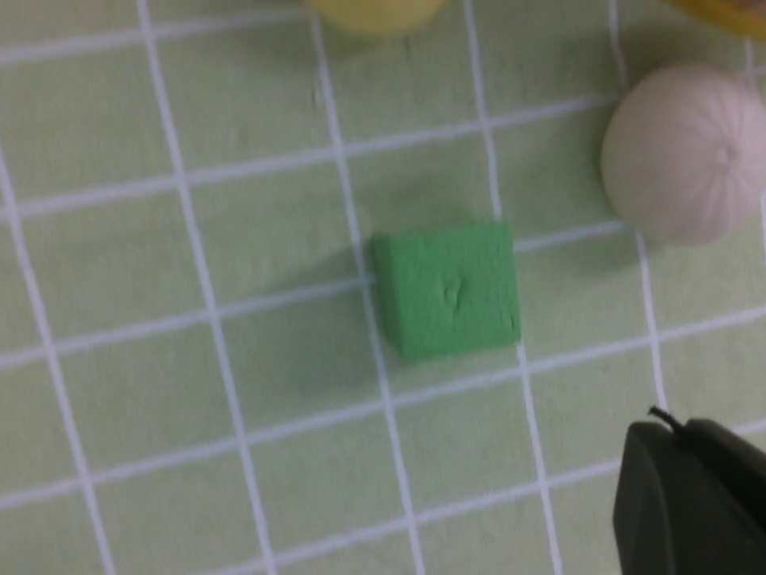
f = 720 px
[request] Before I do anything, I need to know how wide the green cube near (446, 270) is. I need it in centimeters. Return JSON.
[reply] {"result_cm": 4.1}
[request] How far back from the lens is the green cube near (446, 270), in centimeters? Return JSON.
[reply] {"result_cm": 20.1}
